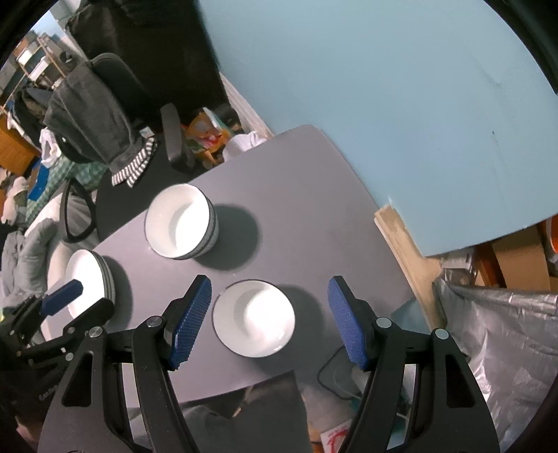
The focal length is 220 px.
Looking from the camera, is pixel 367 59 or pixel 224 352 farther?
pixel 224 352

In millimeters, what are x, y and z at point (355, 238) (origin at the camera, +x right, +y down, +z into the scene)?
(133, 19, 324)

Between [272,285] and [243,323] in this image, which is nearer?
[272,285]

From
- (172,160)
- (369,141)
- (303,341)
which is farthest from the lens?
(172,160)

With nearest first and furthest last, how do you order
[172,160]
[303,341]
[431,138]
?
[431,138], [303,341], [172,160]

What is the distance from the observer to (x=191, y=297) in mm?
92

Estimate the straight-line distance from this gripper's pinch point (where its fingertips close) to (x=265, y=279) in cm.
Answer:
20.0

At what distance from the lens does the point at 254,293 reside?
30.8cm

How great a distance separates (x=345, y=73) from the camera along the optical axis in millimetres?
216

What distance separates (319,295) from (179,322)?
0.881ft

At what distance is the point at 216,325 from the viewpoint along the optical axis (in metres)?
0.261

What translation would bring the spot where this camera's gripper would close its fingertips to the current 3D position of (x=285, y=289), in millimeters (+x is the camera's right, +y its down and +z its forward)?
(21, 59, 189)

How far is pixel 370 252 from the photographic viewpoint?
31.6 cm

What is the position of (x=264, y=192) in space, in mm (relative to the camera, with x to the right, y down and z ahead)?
(-11, -58, 359)

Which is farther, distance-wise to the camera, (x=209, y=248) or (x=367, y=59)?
(x=209, y=248)

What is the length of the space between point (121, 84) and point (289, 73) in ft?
1.842

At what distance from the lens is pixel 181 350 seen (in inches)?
2.71

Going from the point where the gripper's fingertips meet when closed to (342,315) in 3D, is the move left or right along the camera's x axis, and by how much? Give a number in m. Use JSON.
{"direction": "right", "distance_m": 0.032}

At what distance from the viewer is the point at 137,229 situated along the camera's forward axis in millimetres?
370

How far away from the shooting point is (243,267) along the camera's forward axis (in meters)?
0.332

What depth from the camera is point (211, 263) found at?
1.112ft

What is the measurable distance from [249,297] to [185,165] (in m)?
0.391

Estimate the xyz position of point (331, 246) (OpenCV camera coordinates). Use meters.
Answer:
(0.093, 0.031, 0.326)

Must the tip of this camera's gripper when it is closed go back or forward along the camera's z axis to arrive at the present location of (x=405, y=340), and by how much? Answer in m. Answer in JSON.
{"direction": "back", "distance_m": 0.068}

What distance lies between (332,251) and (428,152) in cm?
20.4

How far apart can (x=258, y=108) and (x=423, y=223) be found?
2.118ft

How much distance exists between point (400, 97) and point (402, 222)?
18.8cm
